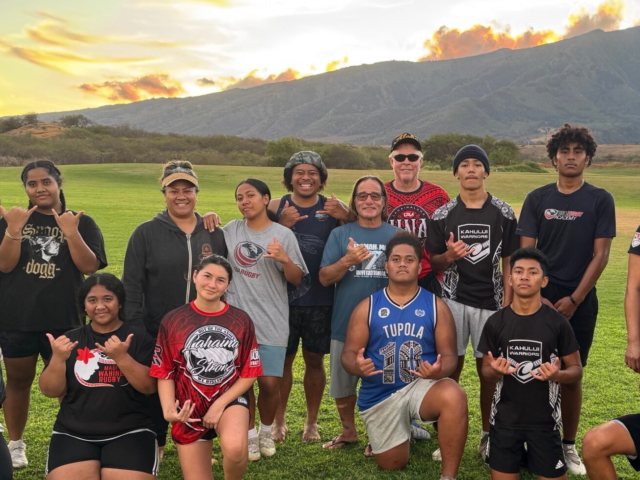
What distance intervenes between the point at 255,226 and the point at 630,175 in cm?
4972

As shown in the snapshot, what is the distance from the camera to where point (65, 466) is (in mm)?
4504

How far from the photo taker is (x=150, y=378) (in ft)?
15.4

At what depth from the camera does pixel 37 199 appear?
5.19m

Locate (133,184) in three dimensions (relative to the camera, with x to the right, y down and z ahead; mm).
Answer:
(-10298, -2981, 41147)

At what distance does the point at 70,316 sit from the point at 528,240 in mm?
3467

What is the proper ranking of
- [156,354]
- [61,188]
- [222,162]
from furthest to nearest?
[222,162]
[61,188]
[156,354]

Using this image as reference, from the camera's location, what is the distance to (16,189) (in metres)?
33.3

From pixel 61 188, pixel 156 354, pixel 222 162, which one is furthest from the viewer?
pixel 222 162

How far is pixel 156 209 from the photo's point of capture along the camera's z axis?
2638 cm

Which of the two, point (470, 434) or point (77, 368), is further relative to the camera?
point (470, 434)

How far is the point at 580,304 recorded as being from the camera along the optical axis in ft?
16.0

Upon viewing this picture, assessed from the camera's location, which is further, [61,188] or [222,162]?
[222,162]

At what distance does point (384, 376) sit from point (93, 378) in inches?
77.6

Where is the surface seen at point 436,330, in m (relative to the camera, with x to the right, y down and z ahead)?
(0.86, 0.67, 4.89)

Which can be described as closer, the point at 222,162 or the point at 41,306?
the point at 41,306

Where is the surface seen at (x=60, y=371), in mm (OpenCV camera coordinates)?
(-1648, 867, 4624)

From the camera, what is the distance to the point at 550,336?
434cm

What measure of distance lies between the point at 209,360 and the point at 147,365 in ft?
1.54

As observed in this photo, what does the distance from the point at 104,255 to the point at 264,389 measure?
5.19 ft

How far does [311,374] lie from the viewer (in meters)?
5.63

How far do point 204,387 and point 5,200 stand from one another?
25.7m

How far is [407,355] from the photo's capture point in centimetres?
489
